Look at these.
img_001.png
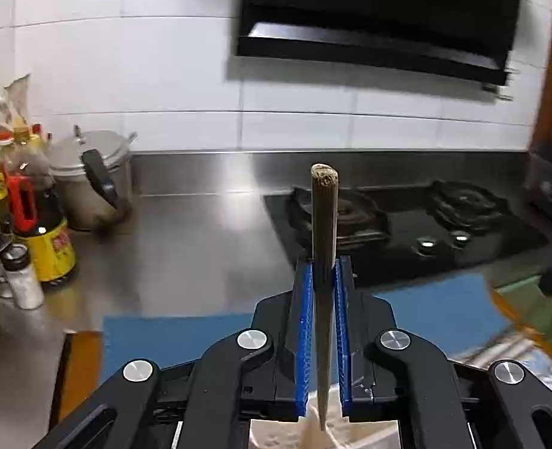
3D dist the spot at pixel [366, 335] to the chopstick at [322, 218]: 3.4 cm.
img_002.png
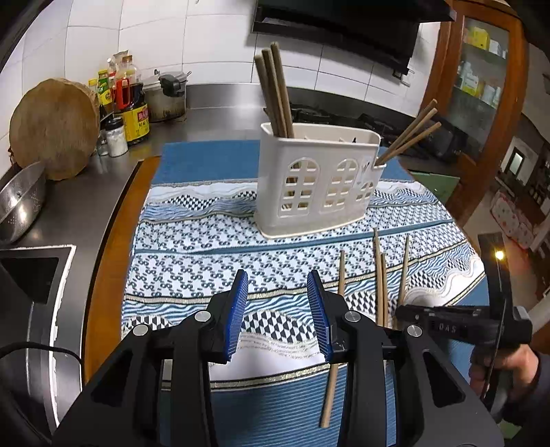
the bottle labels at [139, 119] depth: 48.2 cm.
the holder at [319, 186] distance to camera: 25.8 cm.
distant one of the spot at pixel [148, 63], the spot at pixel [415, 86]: The spot at pixel [415, 86].
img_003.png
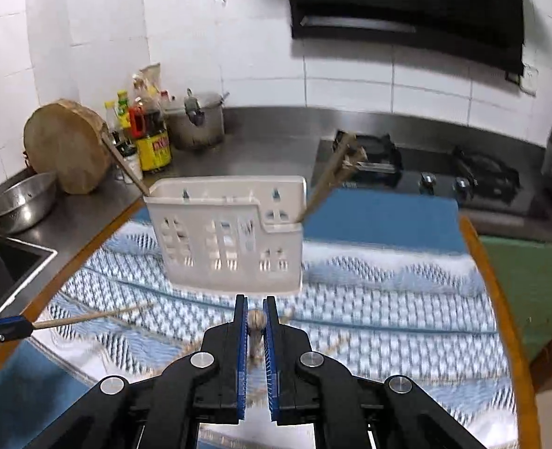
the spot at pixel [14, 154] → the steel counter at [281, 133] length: 102.1 cm.
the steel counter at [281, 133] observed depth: 108.6 cm.
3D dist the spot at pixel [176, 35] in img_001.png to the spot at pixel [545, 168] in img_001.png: 116.6 cm.
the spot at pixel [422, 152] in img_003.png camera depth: 94.3 cm.
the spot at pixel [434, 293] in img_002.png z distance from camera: 25.6 cm.
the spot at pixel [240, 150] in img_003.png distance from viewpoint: 96.6 cm.
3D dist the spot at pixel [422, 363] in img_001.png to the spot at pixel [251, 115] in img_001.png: 96.3 cm.
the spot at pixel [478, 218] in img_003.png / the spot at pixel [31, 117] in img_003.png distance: 128.4 cm.
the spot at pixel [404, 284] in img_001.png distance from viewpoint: 71.3 cm.
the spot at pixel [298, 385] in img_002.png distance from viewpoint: 16.4 cm.
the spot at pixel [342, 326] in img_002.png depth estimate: 7.6 cm.
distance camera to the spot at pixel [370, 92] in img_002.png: 98.2 cm.
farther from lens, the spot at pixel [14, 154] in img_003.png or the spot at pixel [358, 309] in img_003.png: The spot at pixel [14, 154] in img_003.png.
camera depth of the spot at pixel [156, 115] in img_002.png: 63.1 cm.
